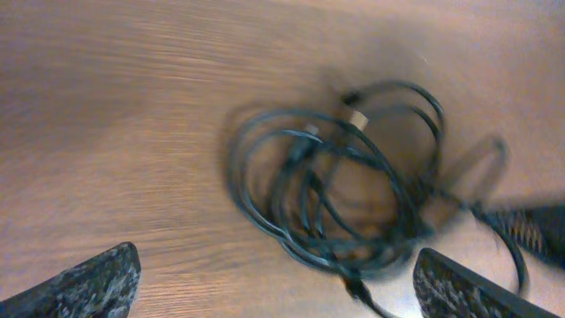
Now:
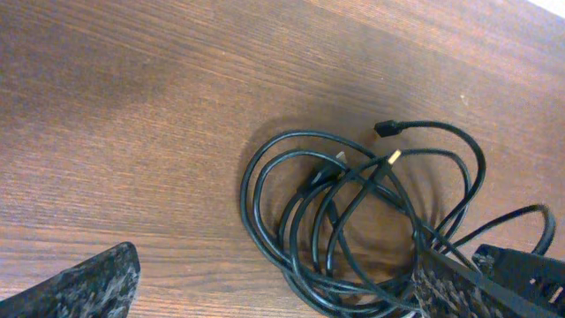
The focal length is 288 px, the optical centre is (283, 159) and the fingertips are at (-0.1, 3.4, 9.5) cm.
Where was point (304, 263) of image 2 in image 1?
[297, 230]
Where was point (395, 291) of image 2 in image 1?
[386, 240]
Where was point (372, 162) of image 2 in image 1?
[344, 130]
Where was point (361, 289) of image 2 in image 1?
[354, 245]
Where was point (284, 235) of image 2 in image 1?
[275, 209]
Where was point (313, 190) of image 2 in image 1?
[294, 165]
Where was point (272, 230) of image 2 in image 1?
[263, 208]
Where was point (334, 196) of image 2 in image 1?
[314, 167]
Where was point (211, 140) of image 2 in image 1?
[194, 138]
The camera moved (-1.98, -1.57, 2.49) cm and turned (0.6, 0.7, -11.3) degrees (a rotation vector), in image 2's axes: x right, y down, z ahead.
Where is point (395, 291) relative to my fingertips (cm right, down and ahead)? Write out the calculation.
Same point in image 1: (386, 240)
Lens distortion: small
Corrected for the turn = (386, 240) rotated by (-0.6, -0.7, 11.3) degrees = (364, 261)
Shift in x = 364 - 395 = -31 px
Pixels from centre = 364 - 283 = 81 px
Depth = (focal length * move right - pixels from centre * move ahead) / shift = (288 * (-1.98) - 81 * 2.49) / (-31) = (-570.24 - 201.69) / (-31) = -771.93 / (-31) = 24.9 cm
Right of the camera: about 9.8 cm
Down from the camera: about 11.6 cm
From the fingertips = (right, down, depth) - fingertips = (9.8, 11.6, 24.9) - (-0.1, 3.4, 9.5) = (9.9, 8.2, 15.4) cm
Would closing now pinch that exact spot? no
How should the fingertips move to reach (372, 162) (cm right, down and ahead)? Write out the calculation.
Same point in image 1: (344, 130)
Lens distortion: small
Corrected for the turn = (344, 130) rotated by (-0.6, -0.7, 11.3) degrees = (344, 145)
Shift in x = 344 - 372 = -28 px
Pixels from centre = 344 - 283 = 61 px
Depth = (focal length * move right - pixels from centre * move ahead) / shift = (288 * (-1.98) - 61 * 2.49) / (-28) = (-570.24 - 151.89) / (-28) = -722.13 / (-28) = 25.8 cm
Right of the camera = (x - centre x) * depth / focal length = (372 - 283) * 25.8 / 288 = 8.0 cm
Down from the camera = (y - centre y) * depth / focal length = (162 - 159) * 25.8 / 288 = 0.3 cm
From the fingertips = (right, down, depth) - fingertips = (8.0, 0.3, 25.8) - (-0.1, 3.4, 9.5) = (8.1, -3.1, 16.3) cm
Would closing now pinch that exact spot? no
